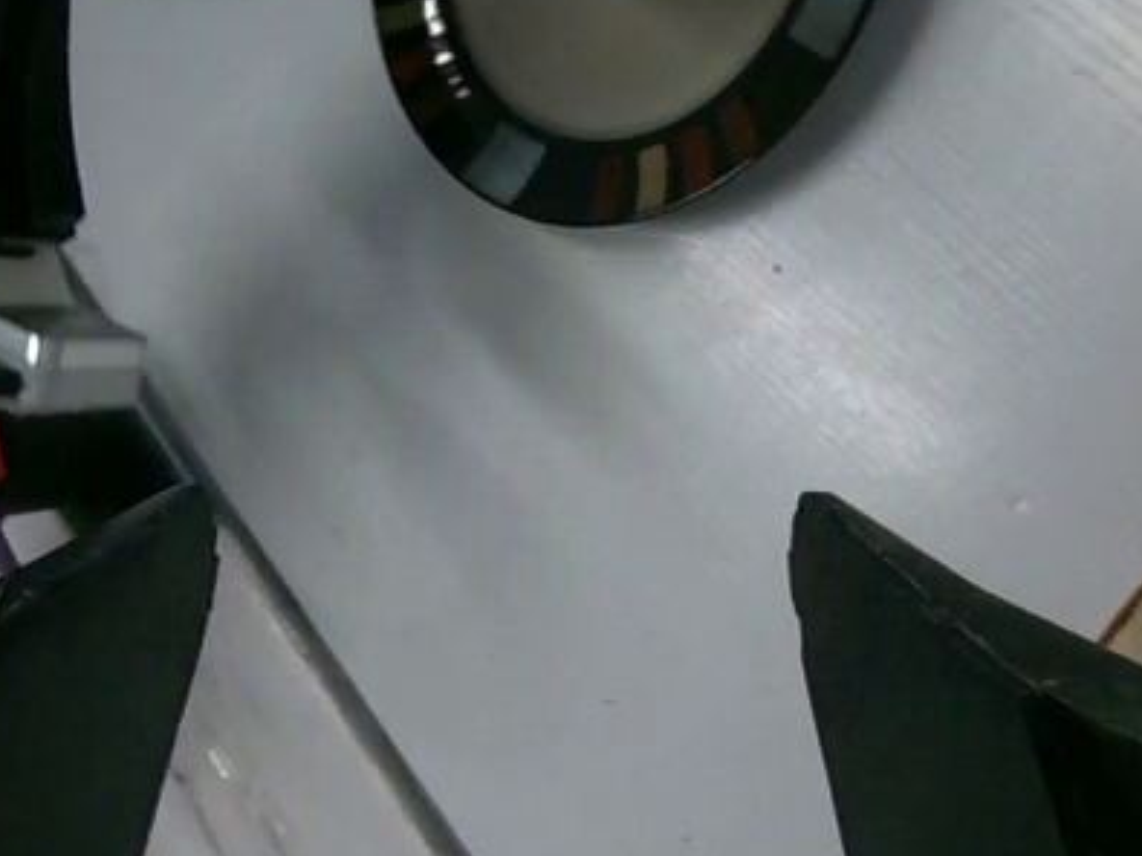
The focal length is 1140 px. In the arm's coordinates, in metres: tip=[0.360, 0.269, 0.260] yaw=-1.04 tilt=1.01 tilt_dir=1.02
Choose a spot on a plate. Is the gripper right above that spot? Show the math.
Plate: at (585, 93)
Going straight down, the gripper lands at: (1020, 411)
Offset right in the image ≈ -0.151 m
Offset up in the image ≈ 0.113 m
Image right, in the arm's axes = (cos(yaw), sin(yaw)) = (cos(-1.04), sin(-1.04)) = (0.506, -0.862)
Image up, in the arm's axes = (-sin(yaw), cos(yaw)) = (0.862, 0.506)
Move = offset right × image right + offset up × image up = -0.151 × (0.506, -0.862) + 0.113 × (0.862, 0.506) = (0.021, 0.187) m
Target = tip + move = (0.360, 0.269) + (0.021, 0.187) = (0.381, 0.456) m
Distance to move = √(0.021² + 0.187²) = 0.188 m
Lined up (within 0.02 m)? 0.188 ≥ 0.02, so no
